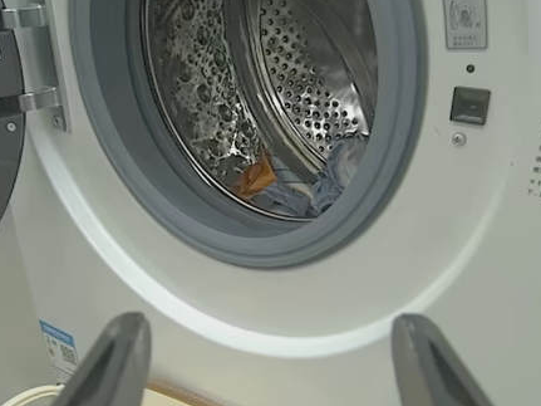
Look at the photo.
Find the distance between pixel (255, 229) and the camera. Report lengths in cm.
50.6 cm
Pixel (185, 360) is how far from the camera (cm)?
56.5 cm
how far pixel (255, 229) from pixel (403, 214)
Report lengths in cm.
13.8 cm
Note to self: check how much farther pixel (123, 278) is from the camera than pixel (403, 214). Report lengths in cm.
16.2 cm
